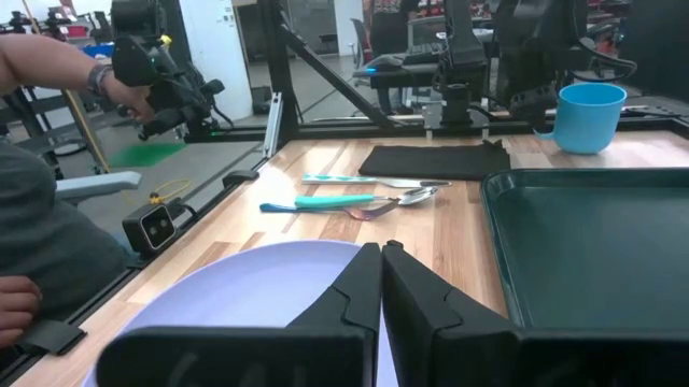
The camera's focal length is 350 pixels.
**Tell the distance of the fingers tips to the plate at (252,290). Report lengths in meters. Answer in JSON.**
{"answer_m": 0.258}

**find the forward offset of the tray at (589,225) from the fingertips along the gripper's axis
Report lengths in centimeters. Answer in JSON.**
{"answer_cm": 25.8}

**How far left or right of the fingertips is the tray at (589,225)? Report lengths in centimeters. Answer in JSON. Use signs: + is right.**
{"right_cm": 26.2}

